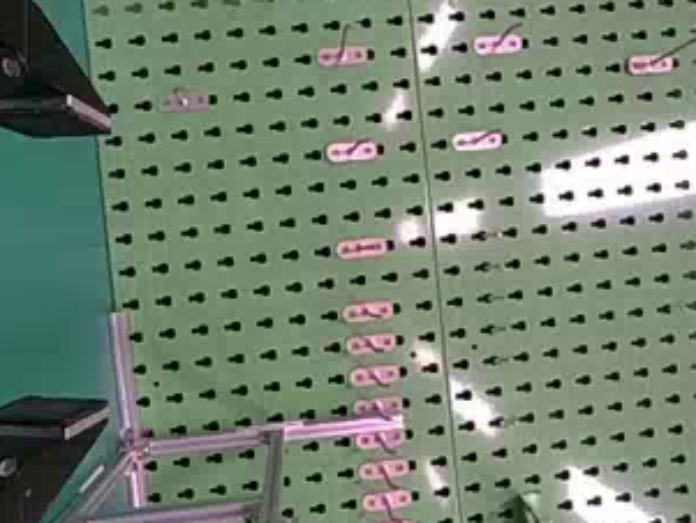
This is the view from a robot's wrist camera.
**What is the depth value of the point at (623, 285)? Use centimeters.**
82.4

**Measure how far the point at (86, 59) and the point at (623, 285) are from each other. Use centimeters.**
90.8

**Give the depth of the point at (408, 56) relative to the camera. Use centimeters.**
78.6

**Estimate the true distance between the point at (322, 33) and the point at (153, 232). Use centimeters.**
40.1

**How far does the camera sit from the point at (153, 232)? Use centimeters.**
74.5

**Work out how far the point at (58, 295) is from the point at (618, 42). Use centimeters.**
91.2

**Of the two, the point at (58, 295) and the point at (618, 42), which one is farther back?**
point at (618, 42)

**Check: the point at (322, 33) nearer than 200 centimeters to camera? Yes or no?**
Yes

